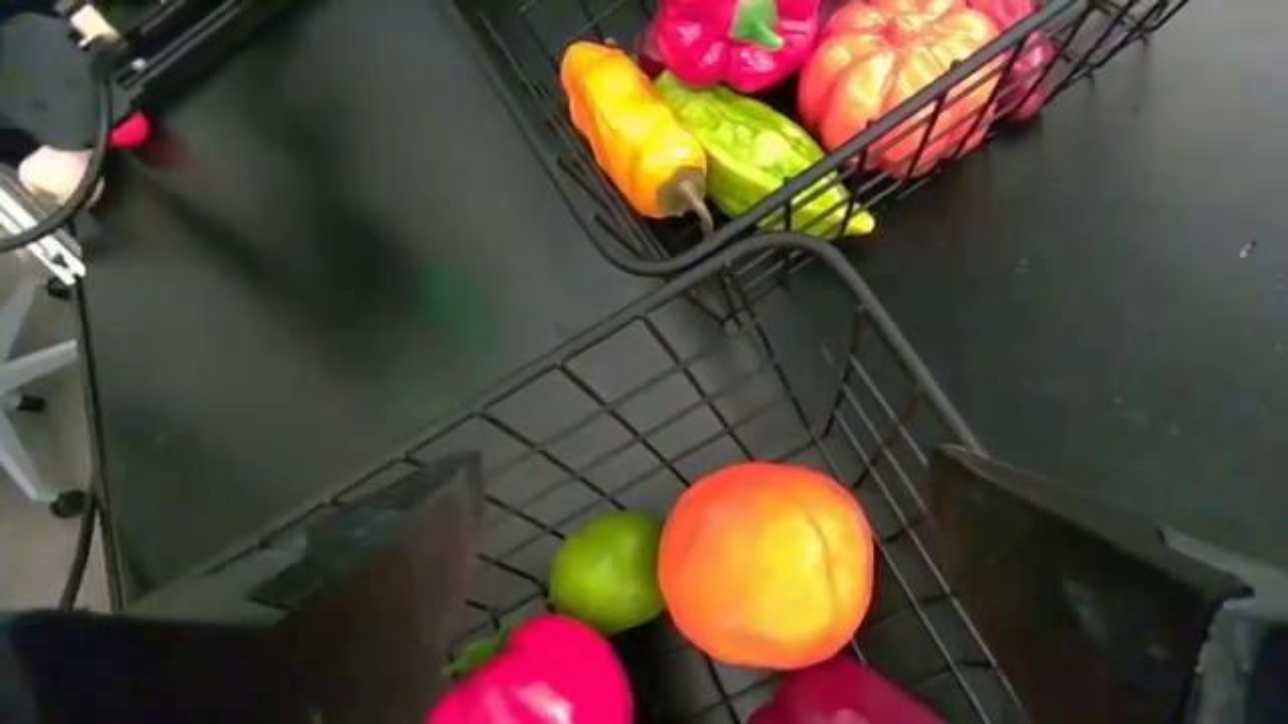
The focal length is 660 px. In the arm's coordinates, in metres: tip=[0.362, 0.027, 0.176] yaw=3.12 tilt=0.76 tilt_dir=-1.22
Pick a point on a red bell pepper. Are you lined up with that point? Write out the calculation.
Red bell pepper: pixel (552, 682)
Going straight down, the gripper lands at: (802, 532)
Gap right in the image ≈ -0.083 m
Gap up in the image ≈ -0.047 m
Image right, in the arm's axes = (cos(yaw), sin(yaw)) = (cos(3.12), sin(3.12)) = (-1.000, 0.022)
Image up, in the arm's axes = (-sin(yaw), cos(yaw)) = (-0.022, -1.000)
Move = gap right × image right + gap up × image up = -0.083 × (-1.000, 0.022) + (-0.047) × (-0.022, -1.000) = (0.084, 0.045) m
Goal = tip + move = (0.362, 0.027) + (0.084, 0.045) = (0.446, 0.072) m
Distance to move = √(0.084² + 0.045²) = 0.095 m
Lined up (within 0.02 m)? 0.095 ≥ 0.02, so no
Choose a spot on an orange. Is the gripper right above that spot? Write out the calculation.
Orange: pixel (767, 533)
Going straight down, the gripper lands at: (802, 532)
Gap right in the image ≈ -0.011 m
Gap up in the image ≈ 0.000 m
Image right, in the arm's axes = (cos(yaw), sin(yaw)) = (cos(3.12), sin(3.12)) = (-1.000, 0.022)
Image up, in the arm's axes = (-sin(yaw), cos(yaw)) = (-0.022, -1.000)
Move = gap right × image right + gap up × image up = -0.011 × (-1.000, 0.022) + 0.000 × (-0.022, -1.000) = (0.011, 0.000) m
Goal = tip + move = (0.362, 0.027) + (0.011, 0.000) = (0.373, 0.027) m
Distance to move = √(0.011² + 0.000²) = 0.011 m
Lined up (within 0.02 m)? 0.011 < 0.02, so yes
